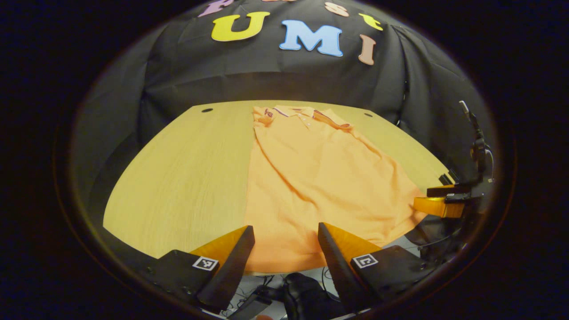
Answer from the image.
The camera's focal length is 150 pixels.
Pixel (x=332, y=168) sits 282 millimetres from the camera.
In this image, the depth of pixel (x=257, y=64) is roughly 580 millimetres.
Of the two, pixel (x=381, y=94) and pixel (x=266, y=159), the farther is pixel (x=381, y=94).
The depth of pixel (x=293, y=62) is 590 millimetres.
The image puts pixel (x=370, y=82) at a depth of 682 millimetres.
The distance between the lens and pixel (x=297, y=211) is 196 millimetres.
As the crow flies, pixel (x=257, y=64) to pixel (x=332, y=168) is 731 millimetres.
